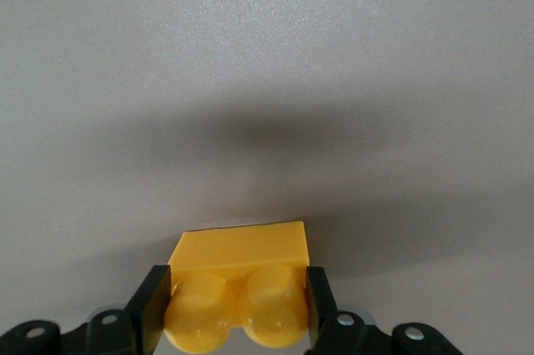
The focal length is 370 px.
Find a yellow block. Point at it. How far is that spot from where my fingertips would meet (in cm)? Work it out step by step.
Where the fingertips would meet: at (237, 284), depth ≈ 16.4 cm
Yellow block: at (239, 252), depth ≈ 16.4 cm
Ahead = object depth − fingertip depth = 16.4 − 16.4 = 0.0 cm
Right of the fingertips ≈ 0.1 cm
Down from the fingertips ≈ -1.5 cm
Straight-line distance = √(ahead² + right² + down²) = √(0.0² + 0.1² + (-1.5)²) = 1.5 cm
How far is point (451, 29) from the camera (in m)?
0.165
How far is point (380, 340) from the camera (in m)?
0.111
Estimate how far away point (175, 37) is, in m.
0.170
